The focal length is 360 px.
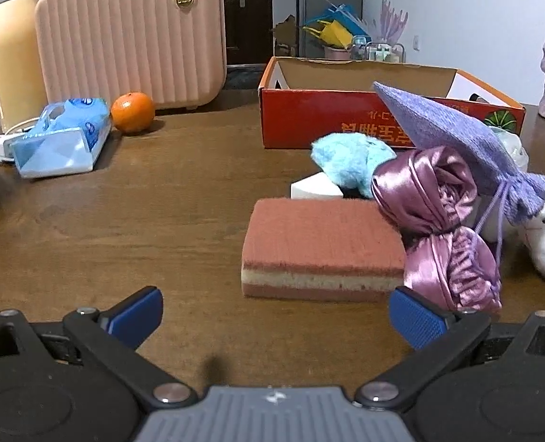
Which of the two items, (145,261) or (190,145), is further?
(190,145)

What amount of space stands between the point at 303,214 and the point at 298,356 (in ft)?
0.309

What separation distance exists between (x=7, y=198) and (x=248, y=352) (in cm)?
33.7

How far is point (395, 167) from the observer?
0.199m

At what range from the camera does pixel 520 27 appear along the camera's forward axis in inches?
32.48

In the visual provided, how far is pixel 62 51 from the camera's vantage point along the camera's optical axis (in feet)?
1.425

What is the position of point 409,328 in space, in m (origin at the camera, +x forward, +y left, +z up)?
(0.122, -0.051, -0.040)

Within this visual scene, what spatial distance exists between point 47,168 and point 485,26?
1.437 meters

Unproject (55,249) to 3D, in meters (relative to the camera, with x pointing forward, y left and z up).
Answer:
(0.256, 0.179, -0.026)

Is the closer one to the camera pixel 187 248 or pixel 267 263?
pixel 267 263

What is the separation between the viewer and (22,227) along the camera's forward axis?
28.2 cm

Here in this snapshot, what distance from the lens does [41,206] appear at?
0.310 m

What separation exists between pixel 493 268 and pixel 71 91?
588 millimetres

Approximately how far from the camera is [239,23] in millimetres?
4186

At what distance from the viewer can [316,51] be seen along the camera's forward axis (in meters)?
2.751

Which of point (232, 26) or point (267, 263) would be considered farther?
point (232, 26)

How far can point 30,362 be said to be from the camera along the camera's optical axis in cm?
6.0
